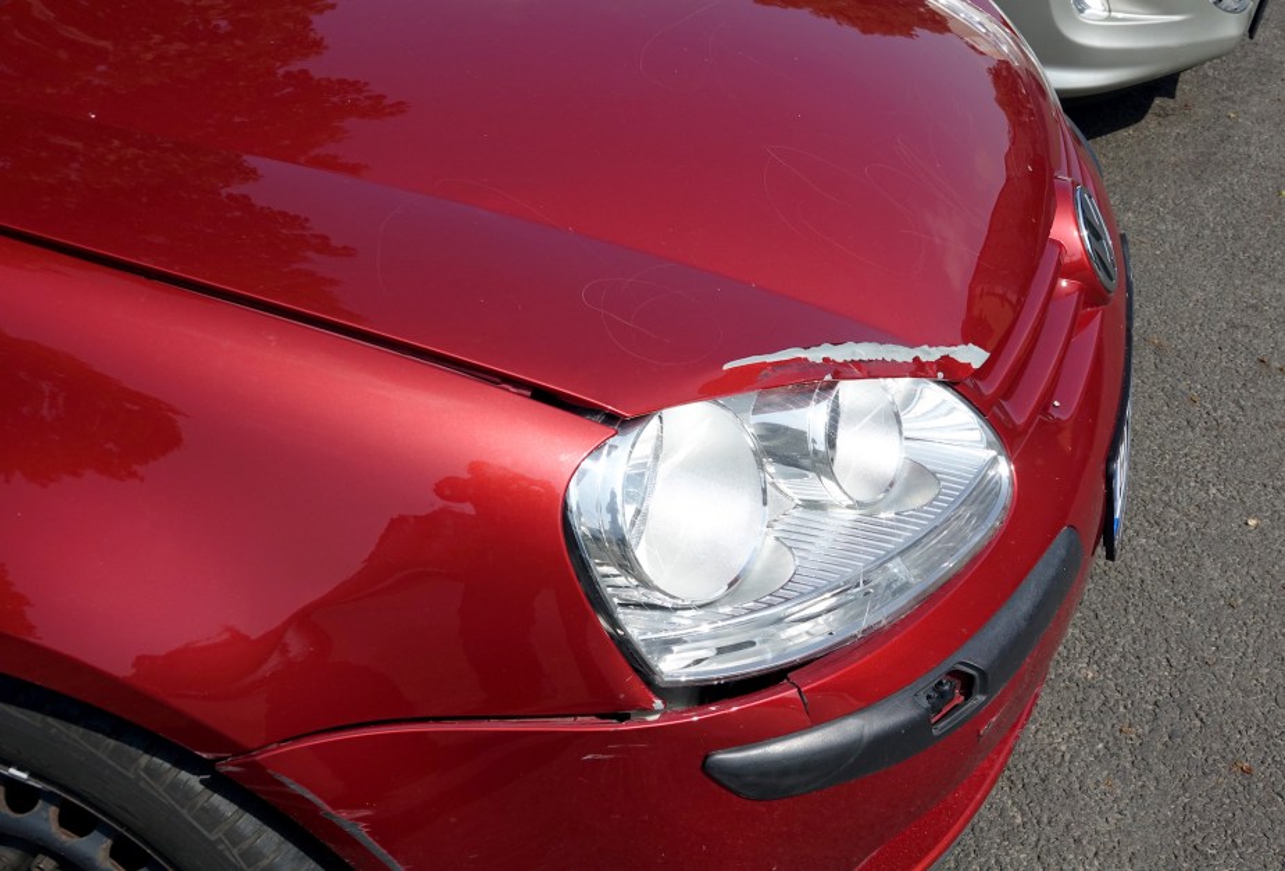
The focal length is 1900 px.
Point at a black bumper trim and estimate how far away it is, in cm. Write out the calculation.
Pixel: (910, 703)
Edges: (743, 798), (1082, 559)
Apparent size = sqrt((1082 - 743)**2 + (798 - 559)**2) = 415 px
Physical size ~ 38.1 cm
Depth = focal length * physical size / apparent size = 1900 * 38.1 / 415 = 174.4 cm
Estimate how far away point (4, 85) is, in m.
1.816
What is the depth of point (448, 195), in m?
1.770
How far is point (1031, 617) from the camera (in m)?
1.852
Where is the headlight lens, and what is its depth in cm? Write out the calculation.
Pixel: (784, 521)
Edges: (592, 575), (1005, 459)
Apparent size = sqrt((1005 - 592)**2 + (575 - 459)**2) = 429 px
Physical size ~ 38.4 cm
Depth = focal length * physical size / apparent size = 1900 * 38.4 / 429 = 170.1 cm
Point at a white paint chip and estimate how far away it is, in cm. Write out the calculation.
Pixel: (870, 353)
Edges: (723, 367), (987, 353)
Apparent size = sqrt((987 - 723)**2 + (367 - 353)**2) = 264 px
Physical size ~ 24.1 cm
Depth = focal length * physical size / apparent size = 1900 * 24.1 / 264 = 173.4 cm
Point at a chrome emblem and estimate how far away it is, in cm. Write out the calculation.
Pixel: (1096, 238)
Edges: (1080, 188), (1113, 289)
Apparent size = sqrt((1113 - 1080)**2 + (289 - 188)**2) = 106 px
Physical size ~ 12.3 cm
Depth = focal length * physical size / apparent size = 1900 * 12.3 / 106 = 220.5 cm
